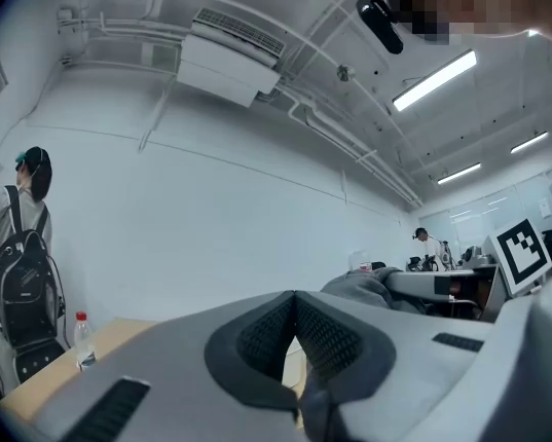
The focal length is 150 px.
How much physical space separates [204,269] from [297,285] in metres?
0.927

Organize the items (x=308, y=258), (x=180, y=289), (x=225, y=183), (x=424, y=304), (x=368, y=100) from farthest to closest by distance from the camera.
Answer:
(x=368, y=100) > (x=308, y=258) > (x=225, y=183) > (x=180, y=289) > (x=424, y=304)

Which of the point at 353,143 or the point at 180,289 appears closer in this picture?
the point at 180,289

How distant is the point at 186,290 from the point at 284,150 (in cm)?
191.3

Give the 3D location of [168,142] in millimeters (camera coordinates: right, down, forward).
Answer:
(-1047, -733, 1252)

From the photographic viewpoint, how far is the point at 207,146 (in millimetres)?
1451

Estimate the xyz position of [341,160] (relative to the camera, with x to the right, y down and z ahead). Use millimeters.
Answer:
(1262, -1175, 2720)

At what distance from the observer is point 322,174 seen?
2.265m

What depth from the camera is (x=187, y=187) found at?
1.278 m

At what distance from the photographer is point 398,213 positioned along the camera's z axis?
372.3 centimetres

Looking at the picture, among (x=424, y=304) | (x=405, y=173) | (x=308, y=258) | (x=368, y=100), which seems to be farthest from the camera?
(x=405, y=173)

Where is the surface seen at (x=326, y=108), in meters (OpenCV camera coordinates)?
(0.707, -1.664, 1.892)

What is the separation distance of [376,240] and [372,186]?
134.4 centimetres

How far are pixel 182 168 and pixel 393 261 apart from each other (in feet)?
13.202

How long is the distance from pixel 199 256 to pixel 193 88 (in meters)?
2.031

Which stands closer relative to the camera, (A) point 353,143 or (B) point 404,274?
(B) point 404,274

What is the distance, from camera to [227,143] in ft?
5.215

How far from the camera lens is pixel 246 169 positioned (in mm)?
1617

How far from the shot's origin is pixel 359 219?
2480 millimetres

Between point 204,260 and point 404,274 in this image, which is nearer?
point 404,274

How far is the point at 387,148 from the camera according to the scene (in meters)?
3.078

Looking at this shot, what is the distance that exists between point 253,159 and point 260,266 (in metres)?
1.155

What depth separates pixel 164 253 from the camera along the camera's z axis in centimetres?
107.5
